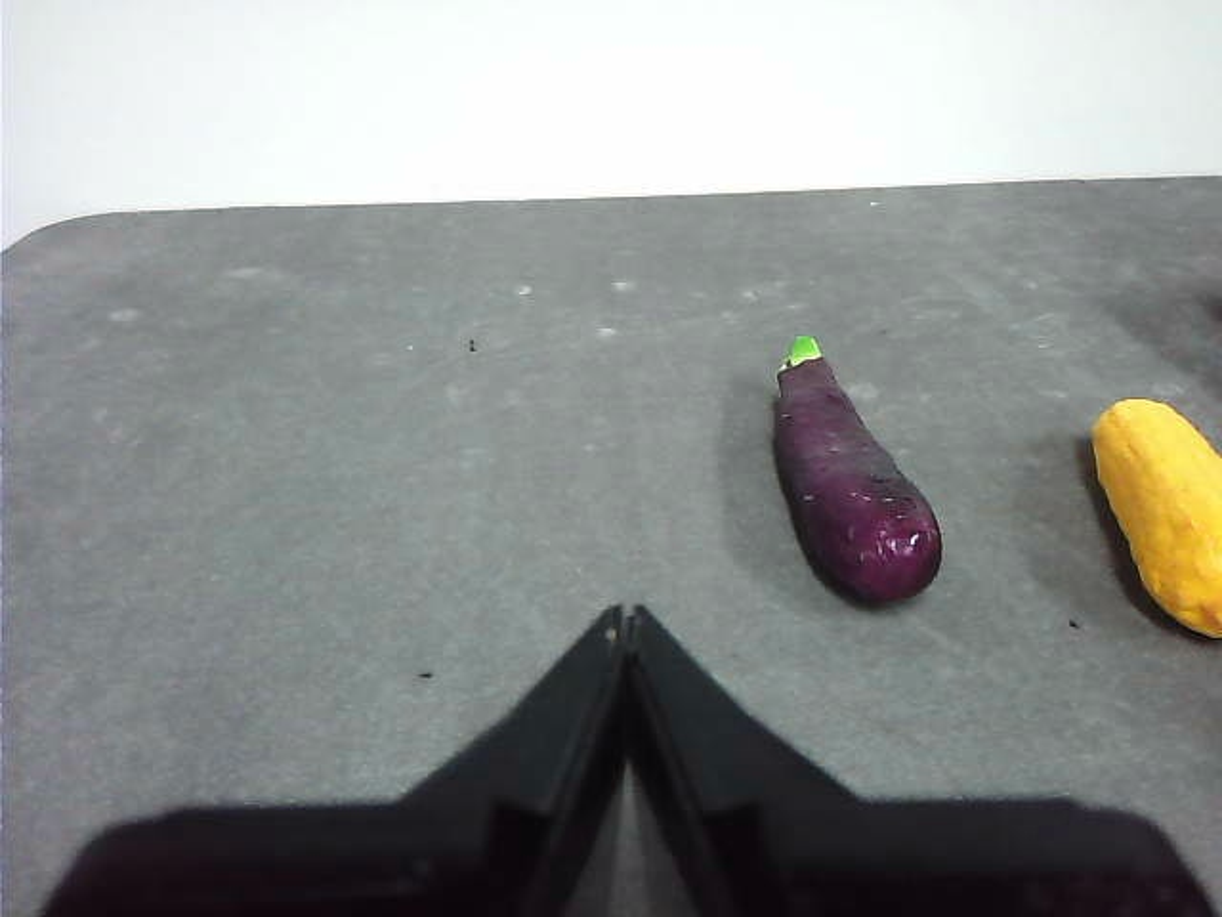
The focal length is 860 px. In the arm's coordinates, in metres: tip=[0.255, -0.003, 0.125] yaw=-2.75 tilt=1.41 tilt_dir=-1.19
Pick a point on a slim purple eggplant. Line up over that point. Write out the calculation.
Slim purple eggplant: pixel (854, 488)
Spot straight below the gripper: below the picture
Offset right in the picture ≈ 0.082 m
Offset up in the picture ≈ 0.157 m
Picture right, in the arm's axes = (cos(yaw), sin(yaw)) = (cos(-2.75), sin(-2.75)) = (-0.924, -0.382)
Picture up, in the arm's axes = (-sin(yaw), cos(yaw)) = (0.382, -0.924)
Move = offset right × picture right + offset up × picture up = 0.082 × (-0.924, -0.382) + 0.157 × (0.382, -0.924) = (-0.016, -0.176) m
New position = tip + move = (0.255, -0.003) + (-0.016, -0.176) = (0.239, -0.179) m
Distance to move = √((-0.016)² + (-0.176)²) = 0.177 m
Lined up before moving (within 0.02 m)? 0.177 ≥ 0.02, so no
